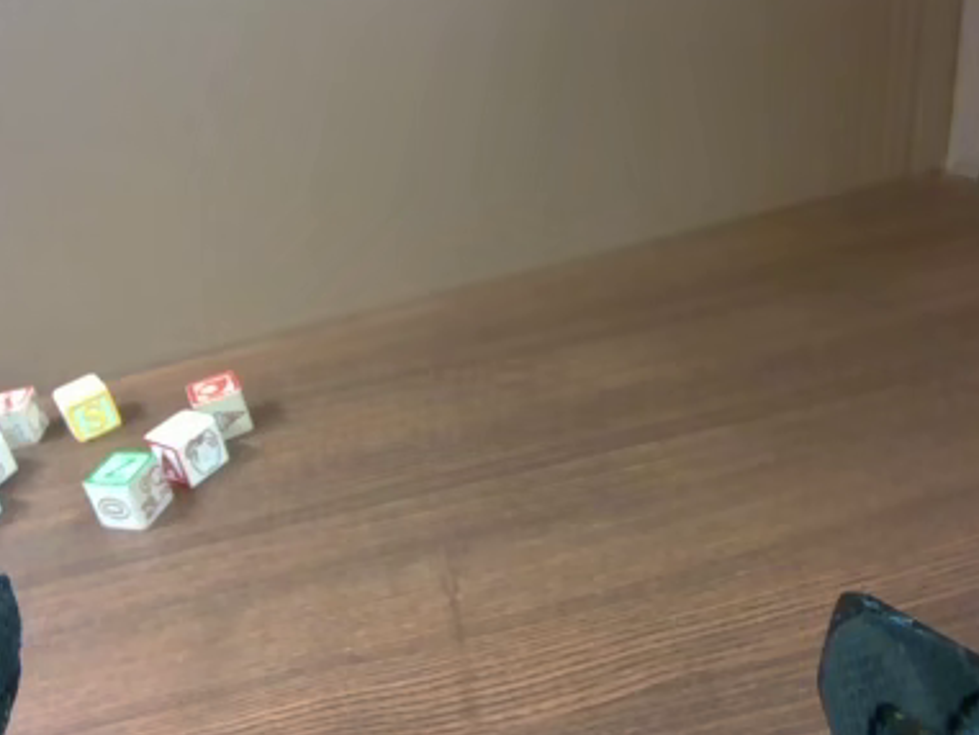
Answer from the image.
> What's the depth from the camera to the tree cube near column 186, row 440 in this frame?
approx. 18.0 in
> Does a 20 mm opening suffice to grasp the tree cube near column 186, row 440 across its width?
no
